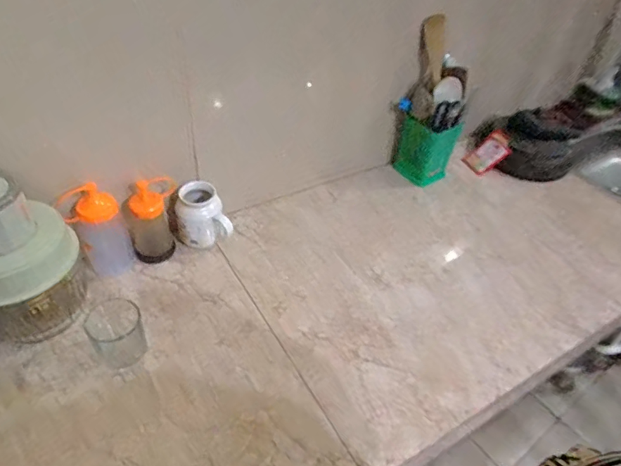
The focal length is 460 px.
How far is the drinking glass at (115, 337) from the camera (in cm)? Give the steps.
Opposite edges: (102, 302), (134, 363)
Real size: about 10.5 cm
Apparent size = sqrt((134 - 102)^2 + (363 - 302)^2) = 69 px
Distance from the camera = focal length * real size / apparent size = 460 * 10.5 / 69 = 70.0 cm
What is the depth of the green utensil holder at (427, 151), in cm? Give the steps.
Opposite edges: (393, 168), (463, 123)
Real size: about 19.3 cm
Apparent size = sqrt((463 - 393)^2 + (168 - 123)^2) = 83 px
Distance from the camera = focal length * real size / apparent size = 460 * 19.3 / 83 = 107.0 cm
